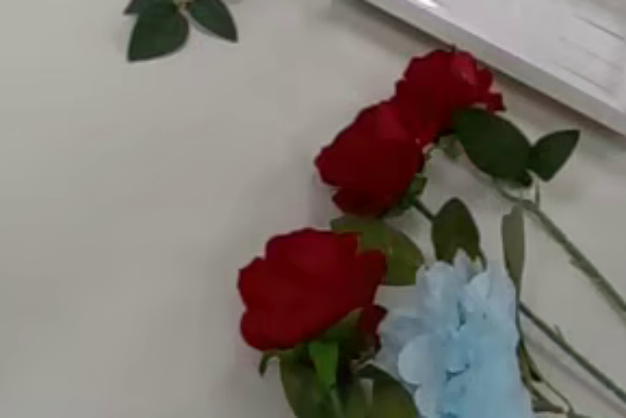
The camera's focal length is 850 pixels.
Q1. Between the red rose at (377,157) and the deep-red fabric rose at (295,286), which is at greater depth?
A1. The red rose, by depth.

Q2. Estimate depth: the stem at (555,334). Report lengths in m.
A2. Looks like 0.571 meters.

Q3. To grasp the red rose at (377,157), what opening width is needed? Report lengths in m.
A3. 0.072 meters, roughly.

